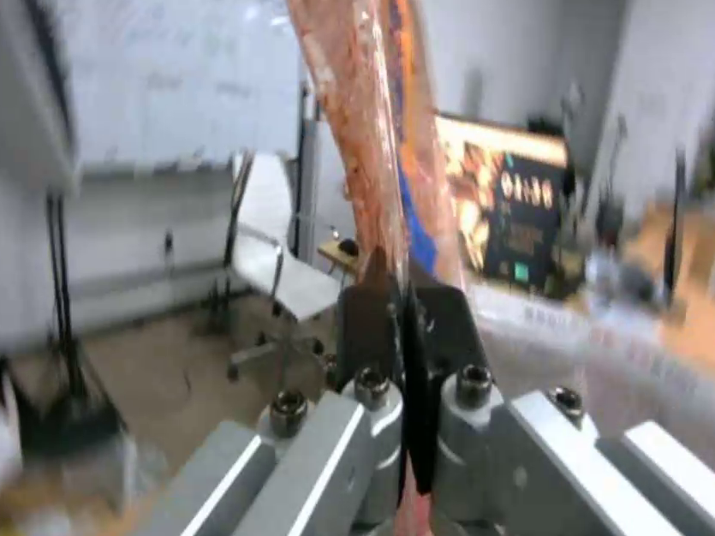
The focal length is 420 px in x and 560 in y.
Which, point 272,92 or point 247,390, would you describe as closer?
point 247,390

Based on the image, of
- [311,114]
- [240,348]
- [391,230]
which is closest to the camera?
[391,230]

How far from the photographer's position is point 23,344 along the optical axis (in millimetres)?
2255

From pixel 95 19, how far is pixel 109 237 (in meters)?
0.911

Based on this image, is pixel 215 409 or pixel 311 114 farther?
pixel 311 114

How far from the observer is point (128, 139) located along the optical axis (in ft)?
7.635

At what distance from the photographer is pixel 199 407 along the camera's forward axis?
2246mm

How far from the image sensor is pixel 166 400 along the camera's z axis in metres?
2.281

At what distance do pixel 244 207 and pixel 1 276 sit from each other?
4.176 feet

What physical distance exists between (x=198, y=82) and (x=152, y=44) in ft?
0.992

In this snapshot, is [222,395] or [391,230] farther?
[222,395]

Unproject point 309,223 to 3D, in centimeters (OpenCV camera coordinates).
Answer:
(-38.6, -26.8, 336.7)

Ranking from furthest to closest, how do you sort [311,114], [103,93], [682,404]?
[311,114], [103,93], [682,404]

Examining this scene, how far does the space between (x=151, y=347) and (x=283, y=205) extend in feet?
3.693

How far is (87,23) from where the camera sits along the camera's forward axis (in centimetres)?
210.0

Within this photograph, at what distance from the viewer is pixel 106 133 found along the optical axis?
2241mm

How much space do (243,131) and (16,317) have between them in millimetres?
1552

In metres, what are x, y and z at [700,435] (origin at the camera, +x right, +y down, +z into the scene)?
(0.273, 0.100, 0.325)

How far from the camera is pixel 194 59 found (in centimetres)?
255.3

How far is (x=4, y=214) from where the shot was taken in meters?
2.088

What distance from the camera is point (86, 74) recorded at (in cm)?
213.6

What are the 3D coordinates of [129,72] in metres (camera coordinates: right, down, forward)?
(-1.257, -0.811, 2.286)

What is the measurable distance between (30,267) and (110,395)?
669 millimetres
